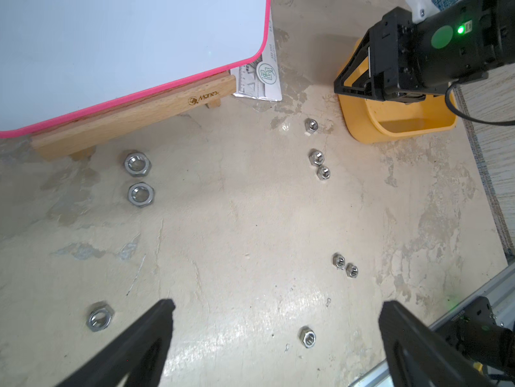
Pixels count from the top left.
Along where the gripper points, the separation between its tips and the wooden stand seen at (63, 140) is 11 centimetres.
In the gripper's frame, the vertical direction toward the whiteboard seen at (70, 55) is up.
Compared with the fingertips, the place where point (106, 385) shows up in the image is lower.
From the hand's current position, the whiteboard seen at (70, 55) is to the left.
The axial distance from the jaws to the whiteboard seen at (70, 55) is 12 centimetres.
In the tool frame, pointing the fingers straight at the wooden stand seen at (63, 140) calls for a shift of 18 centimetres left and 4 centimetres up.
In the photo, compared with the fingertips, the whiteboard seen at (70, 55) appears higher.
